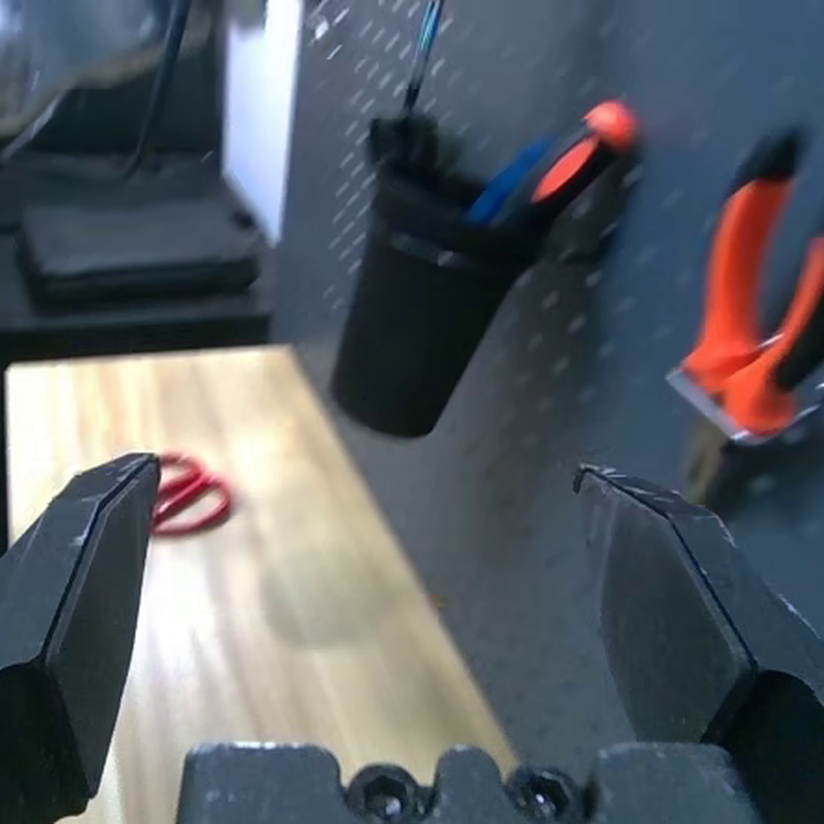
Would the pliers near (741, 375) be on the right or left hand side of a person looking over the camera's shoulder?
right
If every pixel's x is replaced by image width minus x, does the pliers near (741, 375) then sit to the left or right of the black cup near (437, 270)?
left
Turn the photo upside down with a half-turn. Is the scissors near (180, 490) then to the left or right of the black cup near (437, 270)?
right
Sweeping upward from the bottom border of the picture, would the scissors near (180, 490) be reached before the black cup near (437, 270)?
yes
